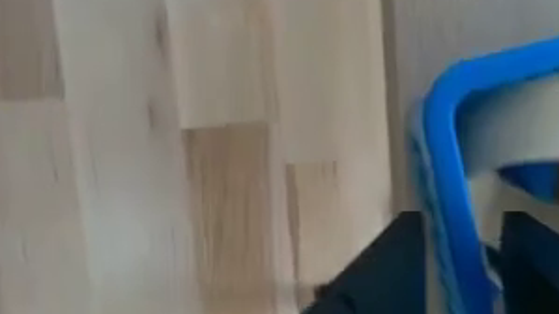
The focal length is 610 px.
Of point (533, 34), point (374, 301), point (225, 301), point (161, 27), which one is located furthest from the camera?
point (225, 301)

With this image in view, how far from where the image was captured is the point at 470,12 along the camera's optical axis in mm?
145

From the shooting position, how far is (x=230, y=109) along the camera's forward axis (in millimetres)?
285

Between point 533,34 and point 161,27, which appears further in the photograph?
point 161,27

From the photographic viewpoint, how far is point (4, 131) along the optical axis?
276 mm

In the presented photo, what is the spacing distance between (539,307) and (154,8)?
0.23 meters

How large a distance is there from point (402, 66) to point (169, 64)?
0.506ft

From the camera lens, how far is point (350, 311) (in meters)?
0.07

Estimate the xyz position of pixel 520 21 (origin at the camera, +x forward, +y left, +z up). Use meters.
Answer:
(0.147, -0.062, 0.035)

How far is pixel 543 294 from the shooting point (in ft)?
0.25

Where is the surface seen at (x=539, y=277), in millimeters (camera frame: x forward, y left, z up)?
(77, -35, -16)

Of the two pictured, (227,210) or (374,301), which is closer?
(374,301)

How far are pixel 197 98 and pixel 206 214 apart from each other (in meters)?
0.05

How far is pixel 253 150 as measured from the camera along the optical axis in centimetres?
28.9

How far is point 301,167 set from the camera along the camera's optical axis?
29.3cm

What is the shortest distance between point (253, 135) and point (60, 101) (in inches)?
3.14

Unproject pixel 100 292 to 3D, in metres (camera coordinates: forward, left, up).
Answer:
(0.291, 0.076, -0.059)

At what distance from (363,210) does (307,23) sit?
0.310 ft

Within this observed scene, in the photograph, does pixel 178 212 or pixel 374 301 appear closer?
pixel 374 301

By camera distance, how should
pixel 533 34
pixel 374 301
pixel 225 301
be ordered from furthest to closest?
pixel 225 301 → pixel 533 34 → pixel 374 301

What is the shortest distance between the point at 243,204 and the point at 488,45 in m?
0.17

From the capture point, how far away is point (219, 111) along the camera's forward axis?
0.933 feet

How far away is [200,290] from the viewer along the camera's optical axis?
29.7cm
